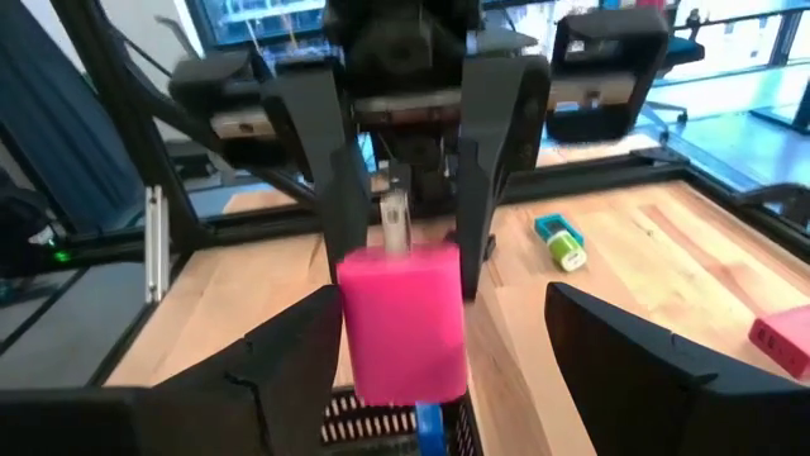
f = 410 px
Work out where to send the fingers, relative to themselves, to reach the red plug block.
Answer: 10.9 inches right, 5.2 inches down, 6.9 inches forward
